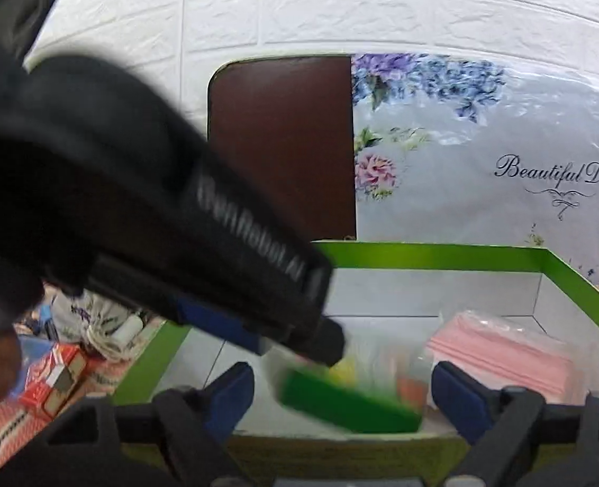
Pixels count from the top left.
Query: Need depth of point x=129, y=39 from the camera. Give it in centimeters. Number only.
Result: 43.4
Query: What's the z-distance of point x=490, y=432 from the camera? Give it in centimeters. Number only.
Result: 6.6
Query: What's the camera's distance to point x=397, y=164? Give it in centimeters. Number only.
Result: 39.7
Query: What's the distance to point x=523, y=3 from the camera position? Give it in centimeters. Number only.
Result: 34.1
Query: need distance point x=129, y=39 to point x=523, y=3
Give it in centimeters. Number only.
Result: 48.3
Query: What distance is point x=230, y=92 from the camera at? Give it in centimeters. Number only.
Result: 42.0
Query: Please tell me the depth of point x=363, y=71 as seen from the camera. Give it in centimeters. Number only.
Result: 38.3
